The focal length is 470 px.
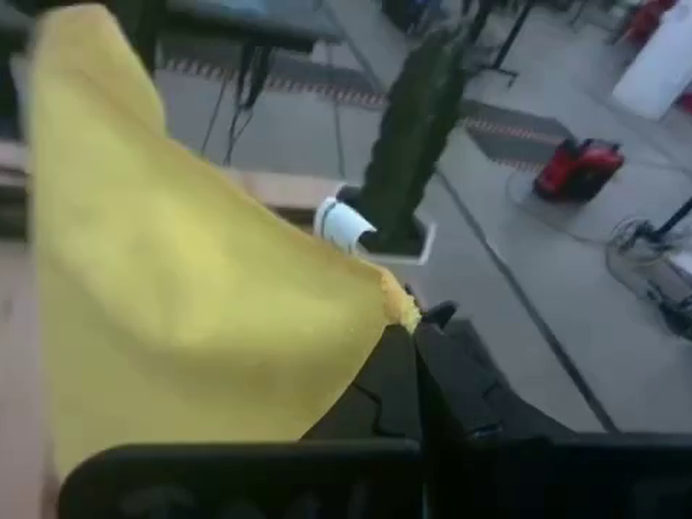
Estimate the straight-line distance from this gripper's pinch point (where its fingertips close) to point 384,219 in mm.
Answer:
406

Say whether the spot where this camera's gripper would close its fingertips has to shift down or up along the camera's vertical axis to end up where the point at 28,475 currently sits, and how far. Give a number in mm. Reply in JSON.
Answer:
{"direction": "down", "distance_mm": 150}

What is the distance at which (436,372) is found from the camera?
7.9 cm

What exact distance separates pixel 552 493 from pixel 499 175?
349.0cm

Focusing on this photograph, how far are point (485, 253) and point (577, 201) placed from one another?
1341 mm

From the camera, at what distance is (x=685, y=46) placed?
4242mm

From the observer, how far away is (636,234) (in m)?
3.135

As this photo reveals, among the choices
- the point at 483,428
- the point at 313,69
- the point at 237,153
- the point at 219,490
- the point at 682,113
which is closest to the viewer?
the point at 219,490

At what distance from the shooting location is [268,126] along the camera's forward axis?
2567 millimetres

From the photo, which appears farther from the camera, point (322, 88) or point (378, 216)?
point (322, 88)

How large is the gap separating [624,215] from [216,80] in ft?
9.873

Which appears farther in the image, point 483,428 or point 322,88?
point 322,88

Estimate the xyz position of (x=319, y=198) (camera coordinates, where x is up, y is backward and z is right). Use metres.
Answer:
(0.099, -0.764, -0.043)

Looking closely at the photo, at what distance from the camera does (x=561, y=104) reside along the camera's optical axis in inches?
191.26

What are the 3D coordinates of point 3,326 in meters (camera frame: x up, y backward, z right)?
(-0.063, -0.448, -0.323)

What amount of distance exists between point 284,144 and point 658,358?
2.237 m

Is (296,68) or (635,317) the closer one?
(635,317)

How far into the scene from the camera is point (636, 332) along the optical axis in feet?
8.061

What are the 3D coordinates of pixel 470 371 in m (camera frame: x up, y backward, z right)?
(-0.019, -0.079, 0.021)

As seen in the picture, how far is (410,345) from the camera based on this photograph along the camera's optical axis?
92 millimetres

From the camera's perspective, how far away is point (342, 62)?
3604 mm

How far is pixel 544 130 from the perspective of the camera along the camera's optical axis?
424.8 cm

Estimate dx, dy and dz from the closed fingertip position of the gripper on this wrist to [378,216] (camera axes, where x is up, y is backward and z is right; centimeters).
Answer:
(6.5, -40.0, 2.2)

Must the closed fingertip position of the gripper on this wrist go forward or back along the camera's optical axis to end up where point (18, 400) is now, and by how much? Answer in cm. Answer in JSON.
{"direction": "forward", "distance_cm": 29.8}

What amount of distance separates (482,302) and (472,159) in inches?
57.64

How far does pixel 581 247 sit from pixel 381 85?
1843mm

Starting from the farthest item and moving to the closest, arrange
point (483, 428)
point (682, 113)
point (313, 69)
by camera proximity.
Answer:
point (682, 113)
point (313, 69)
point (483, 428)
